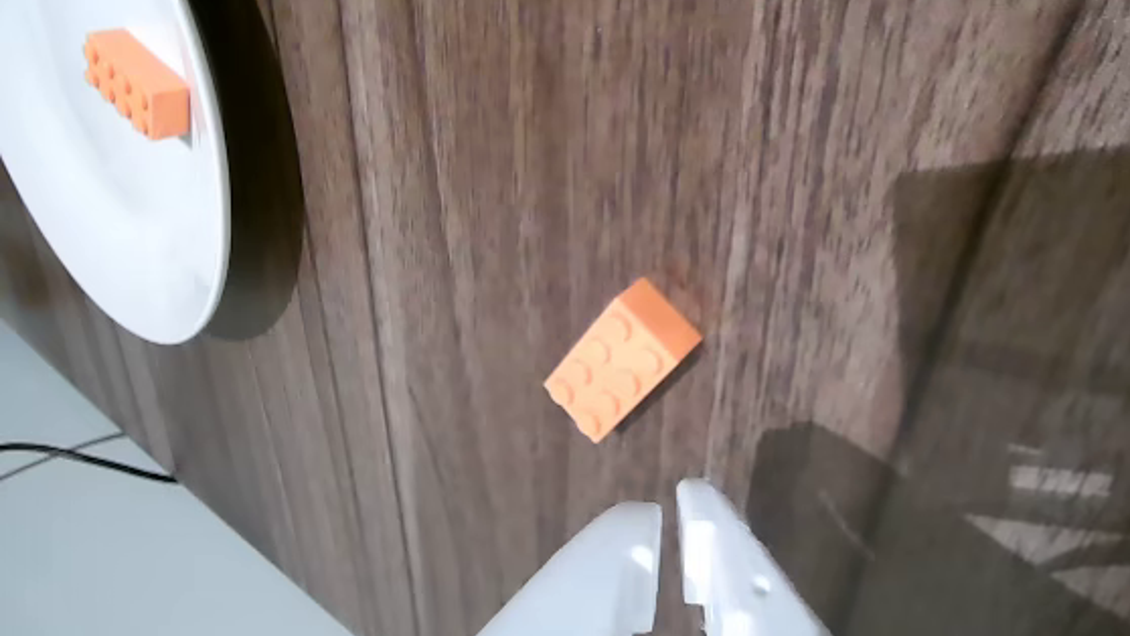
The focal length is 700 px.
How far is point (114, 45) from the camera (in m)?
0.210
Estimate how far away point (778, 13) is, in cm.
10.5
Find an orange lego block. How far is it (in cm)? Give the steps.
Location: (632, 347)
Endpoints: (589, 331), (649, 391)
Apparent size = √((649 - 589)² + (391 - 331)²) = 85 px
Real size ≈ 1.6 cm
Distance from the camera = focal length · real size / apparent size = 700 · 1.6 / 85 = 13.2 cm
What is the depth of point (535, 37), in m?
0.134
